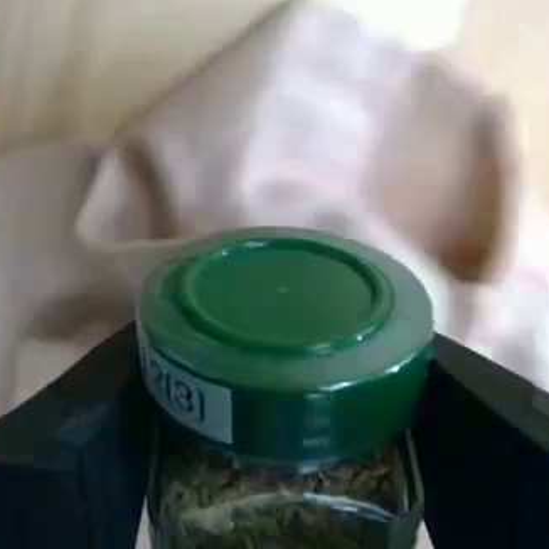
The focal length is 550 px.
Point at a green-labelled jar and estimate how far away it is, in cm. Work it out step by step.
Position in the image: (283, 314)
Edge pixels: (149, 389), (421, 389)
Size in pixels = 421 - 149 = 272 px
Actual size ≈ 3.7 cm
Distance = focal length × actual size / size in pixels = 550 × 3.7 / 272 = 7.5 cm
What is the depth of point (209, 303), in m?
0.077
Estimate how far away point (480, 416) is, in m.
0.071
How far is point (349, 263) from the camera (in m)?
0.087
